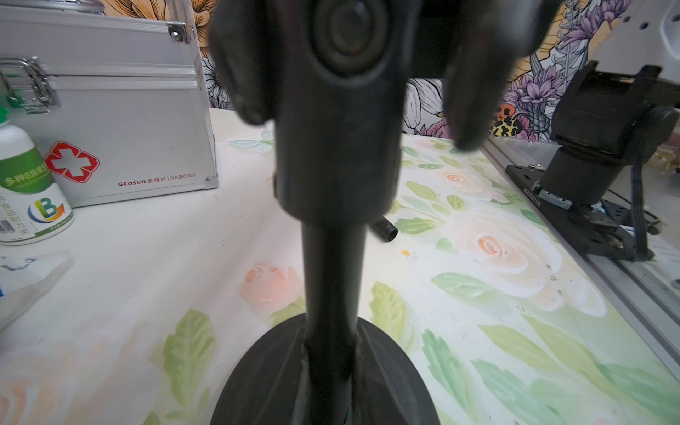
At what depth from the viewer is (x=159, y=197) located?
283mm

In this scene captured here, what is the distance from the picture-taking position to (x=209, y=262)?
210 mm

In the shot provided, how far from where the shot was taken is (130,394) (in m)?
0.131

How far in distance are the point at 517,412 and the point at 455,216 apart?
7.48 inches

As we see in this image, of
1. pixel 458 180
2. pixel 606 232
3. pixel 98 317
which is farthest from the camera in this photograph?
pixel 458 180

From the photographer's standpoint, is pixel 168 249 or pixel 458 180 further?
pixel 458 180

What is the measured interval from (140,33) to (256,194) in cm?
17.5

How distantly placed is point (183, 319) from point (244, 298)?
0.041m

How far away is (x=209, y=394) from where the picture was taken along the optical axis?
13.4cm

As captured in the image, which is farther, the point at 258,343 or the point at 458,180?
the point at 458,180

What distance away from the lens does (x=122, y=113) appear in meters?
0.233

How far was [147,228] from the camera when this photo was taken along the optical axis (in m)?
0.240

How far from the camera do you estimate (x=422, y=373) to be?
0.149 m

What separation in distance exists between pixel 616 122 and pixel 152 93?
1.554 feet

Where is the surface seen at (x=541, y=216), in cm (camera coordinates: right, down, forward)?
(27.3, 1.3, 31.2)

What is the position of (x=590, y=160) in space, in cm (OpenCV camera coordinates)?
(30.2, -4.9, 27.9)

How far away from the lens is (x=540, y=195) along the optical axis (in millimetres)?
325

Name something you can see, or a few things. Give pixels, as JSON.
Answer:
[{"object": "black microphone stand", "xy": [333, 265]}, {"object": "top fitting", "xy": [339, 154]}]
